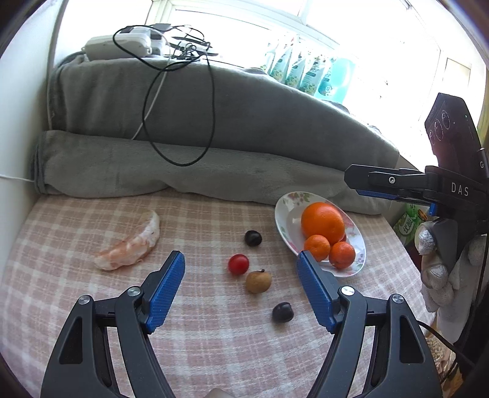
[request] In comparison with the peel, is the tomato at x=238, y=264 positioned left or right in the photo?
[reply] Right
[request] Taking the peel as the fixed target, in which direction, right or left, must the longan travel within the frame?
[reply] Left
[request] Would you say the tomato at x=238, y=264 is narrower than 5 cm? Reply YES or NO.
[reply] YES
